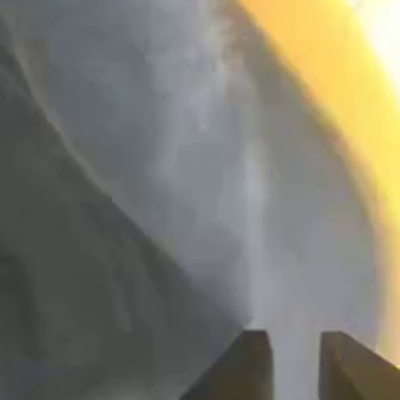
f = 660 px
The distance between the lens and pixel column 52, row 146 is 173 mm.
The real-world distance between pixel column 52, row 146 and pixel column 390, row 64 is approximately 124 mm.
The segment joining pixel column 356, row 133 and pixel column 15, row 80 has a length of 119 mm.
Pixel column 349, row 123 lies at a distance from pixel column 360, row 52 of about 24 mm.
